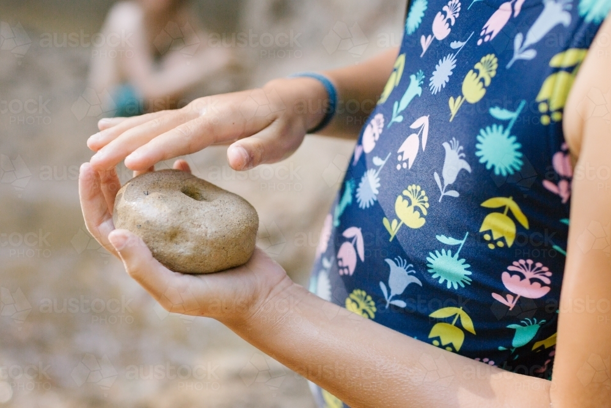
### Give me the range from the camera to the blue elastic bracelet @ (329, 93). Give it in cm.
About 56.9 cm.

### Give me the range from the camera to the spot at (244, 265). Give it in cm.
About 49.0 cm.

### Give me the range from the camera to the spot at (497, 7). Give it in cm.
About 42.0 cm.

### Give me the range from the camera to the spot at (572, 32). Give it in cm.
About 36.7 cm.

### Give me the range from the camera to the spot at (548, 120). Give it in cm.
About 37.3 cm.

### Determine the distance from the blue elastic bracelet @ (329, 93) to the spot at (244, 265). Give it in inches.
Best guess: 6.7 in.

